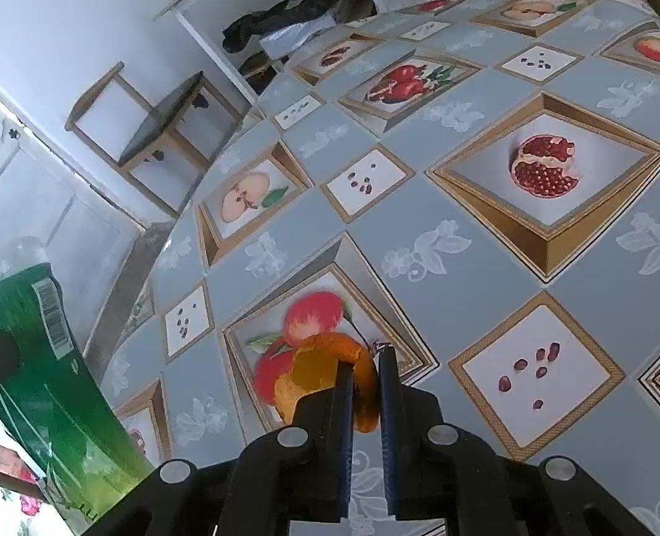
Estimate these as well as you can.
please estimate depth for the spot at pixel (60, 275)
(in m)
Approx. 1.485 meters

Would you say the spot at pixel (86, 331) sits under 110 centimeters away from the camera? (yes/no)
No

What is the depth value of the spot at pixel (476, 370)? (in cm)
Approx. 18.1 centimeters

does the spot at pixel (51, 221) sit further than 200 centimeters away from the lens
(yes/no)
No

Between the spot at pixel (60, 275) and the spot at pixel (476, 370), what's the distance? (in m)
Approx. 1.885 meters

